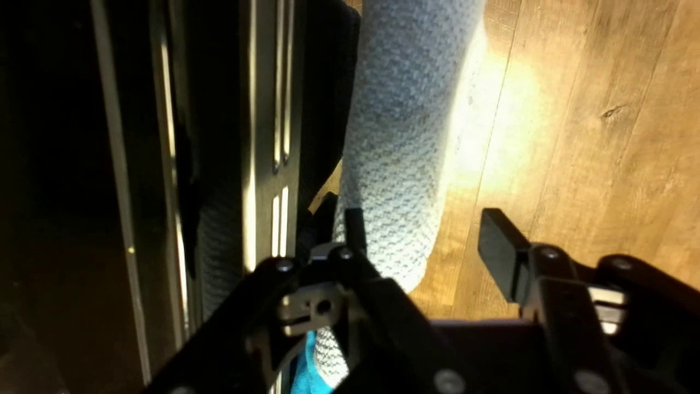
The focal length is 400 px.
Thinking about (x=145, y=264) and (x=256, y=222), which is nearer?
(x=145, y=264)

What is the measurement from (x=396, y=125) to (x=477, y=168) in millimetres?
908

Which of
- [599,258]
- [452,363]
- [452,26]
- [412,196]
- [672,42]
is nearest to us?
[452,363]

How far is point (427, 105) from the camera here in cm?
15.8

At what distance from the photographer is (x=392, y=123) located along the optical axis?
0.160 meters

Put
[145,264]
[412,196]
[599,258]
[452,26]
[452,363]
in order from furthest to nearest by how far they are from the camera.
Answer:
[599,258], [412,196], [452,26], [145,264], [452,363]

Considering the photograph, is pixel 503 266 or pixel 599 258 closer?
pixel 503 266

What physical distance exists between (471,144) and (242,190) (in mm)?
920

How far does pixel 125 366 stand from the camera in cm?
14.4

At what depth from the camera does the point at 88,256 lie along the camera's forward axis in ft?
0.418

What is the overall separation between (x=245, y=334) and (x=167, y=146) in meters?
0.057

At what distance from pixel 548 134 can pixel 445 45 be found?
3.013 ft

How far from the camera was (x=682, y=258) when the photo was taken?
100.4 cm

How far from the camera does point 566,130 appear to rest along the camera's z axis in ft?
3.101

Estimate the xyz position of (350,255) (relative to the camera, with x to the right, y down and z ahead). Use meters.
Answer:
(0.000, 0.018, 0.124)

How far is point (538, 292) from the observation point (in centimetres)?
9.9

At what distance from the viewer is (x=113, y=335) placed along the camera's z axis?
139 millimetres

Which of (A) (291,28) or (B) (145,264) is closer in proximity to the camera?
(B) (145,264)

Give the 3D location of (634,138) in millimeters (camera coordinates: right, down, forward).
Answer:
(648, -138, 924)

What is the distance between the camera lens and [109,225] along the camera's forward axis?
122 mm

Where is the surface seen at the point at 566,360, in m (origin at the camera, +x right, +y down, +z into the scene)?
(0.039, 0.030, 0.074)

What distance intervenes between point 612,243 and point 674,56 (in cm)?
45.1
